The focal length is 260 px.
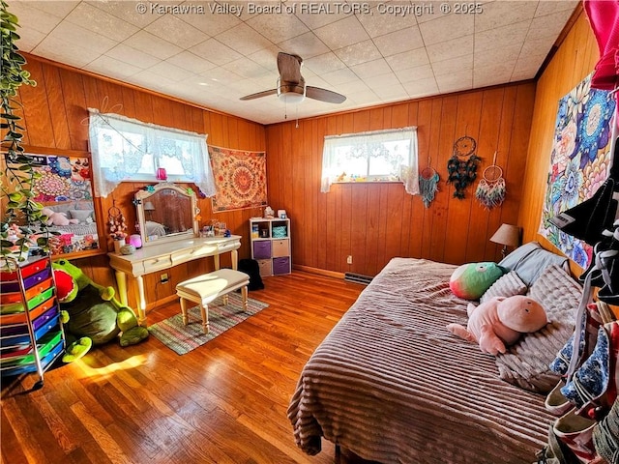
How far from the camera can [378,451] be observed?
1034mm

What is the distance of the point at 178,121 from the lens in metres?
3.00

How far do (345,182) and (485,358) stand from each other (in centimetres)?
270

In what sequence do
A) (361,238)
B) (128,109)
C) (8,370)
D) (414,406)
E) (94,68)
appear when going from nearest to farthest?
(414,406) < (8,370) < (94,68) < (128,109) < (361,238)

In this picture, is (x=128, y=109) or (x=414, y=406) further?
(x=128, y=109)

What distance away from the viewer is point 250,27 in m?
1.63

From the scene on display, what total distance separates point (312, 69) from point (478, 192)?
2.14m

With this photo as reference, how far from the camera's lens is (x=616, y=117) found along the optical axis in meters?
0.71

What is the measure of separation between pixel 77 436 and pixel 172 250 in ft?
5.10

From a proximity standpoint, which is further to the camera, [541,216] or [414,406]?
[541,216]

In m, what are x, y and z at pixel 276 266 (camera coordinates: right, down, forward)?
(-0.52, 0.54, 4.01)

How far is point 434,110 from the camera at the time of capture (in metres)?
2.93

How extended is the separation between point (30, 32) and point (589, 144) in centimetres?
329

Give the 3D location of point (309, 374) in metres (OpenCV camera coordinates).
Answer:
(0.00, 0.65, 1.17)

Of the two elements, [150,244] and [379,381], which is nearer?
[379,381]

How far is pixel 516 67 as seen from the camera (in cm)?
219

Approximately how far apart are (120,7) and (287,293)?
291 cm

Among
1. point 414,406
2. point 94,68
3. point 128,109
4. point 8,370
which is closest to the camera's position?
point 414,406

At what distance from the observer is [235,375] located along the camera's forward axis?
6.23 feet

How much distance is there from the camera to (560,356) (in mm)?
768

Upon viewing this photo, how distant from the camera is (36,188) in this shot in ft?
6.68

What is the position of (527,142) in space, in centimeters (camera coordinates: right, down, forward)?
(216, -88, 254)

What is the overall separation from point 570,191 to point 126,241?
3509 mm
